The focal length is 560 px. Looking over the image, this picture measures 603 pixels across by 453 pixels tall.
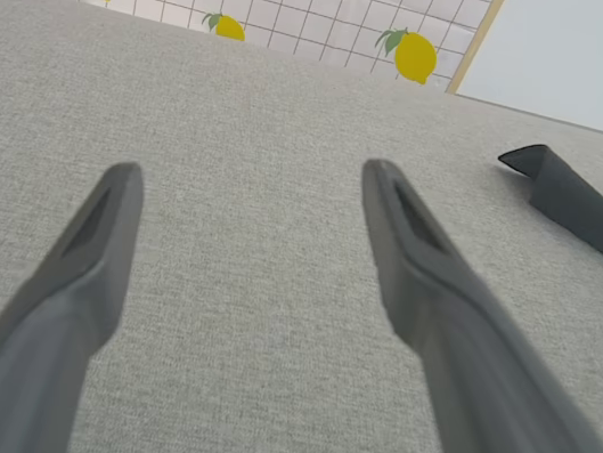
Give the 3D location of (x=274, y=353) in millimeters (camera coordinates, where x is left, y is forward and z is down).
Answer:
(11, 228, 49)

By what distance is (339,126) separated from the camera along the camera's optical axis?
1.213 feet

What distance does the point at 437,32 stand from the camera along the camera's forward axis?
37.59 inches

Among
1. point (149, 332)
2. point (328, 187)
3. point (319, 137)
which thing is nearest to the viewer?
point (149, 332)

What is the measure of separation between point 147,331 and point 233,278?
46 millimetres

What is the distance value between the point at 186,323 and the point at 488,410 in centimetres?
17.0

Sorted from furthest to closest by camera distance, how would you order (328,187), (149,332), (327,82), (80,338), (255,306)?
(327,82) > (328,187) > (255,306) > (149,332) > (80,338)

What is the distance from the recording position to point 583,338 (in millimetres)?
294

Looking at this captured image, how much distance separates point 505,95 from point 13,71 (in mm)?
1090

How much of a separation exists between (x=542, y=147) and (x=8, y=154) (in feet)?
1.042

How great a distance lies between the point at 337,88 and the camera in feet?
1.370

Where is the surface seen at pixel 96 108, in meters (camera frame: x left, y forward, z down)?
(0.116, 0.299, -0.066)

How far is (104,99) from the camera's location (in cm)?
30.8

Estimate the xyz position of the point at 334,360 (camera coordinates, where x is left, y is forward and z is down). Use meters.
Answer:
(-0.013, 0.236, 0.052)

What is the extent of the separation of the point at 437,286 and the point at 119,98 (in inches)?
10.97

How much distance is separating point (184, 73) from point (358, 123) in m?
0.124

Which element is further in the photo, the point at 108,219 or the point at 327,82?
the point at 327,82

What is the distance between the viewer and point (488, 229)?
0.333m

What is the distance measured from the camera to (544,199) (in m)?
0.362

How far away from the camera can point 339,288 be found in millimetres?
262

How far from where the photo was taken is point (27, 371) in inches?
2.59

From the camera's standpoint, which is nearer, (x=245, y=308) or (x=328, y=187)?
(x=245, y=308)
